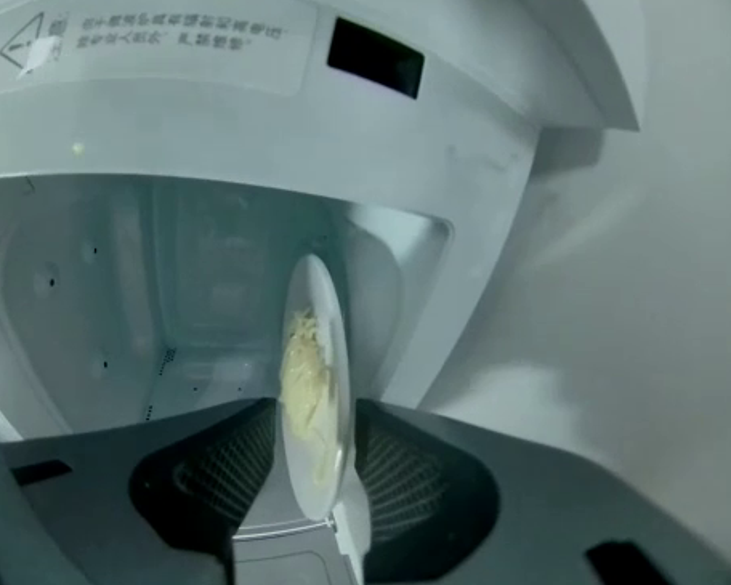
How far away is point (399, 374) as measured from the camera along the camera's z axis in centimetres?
10.0

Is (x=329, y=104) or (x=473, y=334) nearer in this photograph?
(x=329, y=104)

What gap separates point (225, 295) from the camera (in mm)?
300

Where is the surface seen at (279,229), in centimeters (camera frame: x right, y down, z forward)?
(-10.2, -7.6, 27.3)

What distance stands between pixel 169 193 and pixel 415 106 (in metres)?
0.291

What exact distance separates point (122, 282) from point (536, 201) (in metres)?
0.347

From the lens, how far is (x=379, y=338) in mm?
106

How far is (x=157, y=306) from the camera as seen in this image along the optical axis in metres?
0.263

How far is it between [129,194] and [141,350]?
0.665ft

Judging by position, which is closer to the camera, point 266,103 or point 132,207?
point 266,103

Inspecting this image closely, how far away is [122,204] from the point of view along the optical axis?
0.159 meters

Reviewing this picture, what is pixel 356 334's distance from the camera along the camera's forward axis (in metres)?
0.119

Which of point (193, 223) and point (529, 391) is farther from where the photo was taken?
point (193, 223)

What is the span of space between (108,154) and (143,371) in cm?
34.3

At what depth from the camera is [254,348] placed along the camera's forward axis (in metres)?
0.348

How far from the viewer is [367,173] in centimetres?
5.2

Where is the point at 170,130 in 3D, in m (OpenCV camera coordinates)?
(-0.035, -0.031, 0.031)

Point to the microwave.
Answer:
(173, 69)
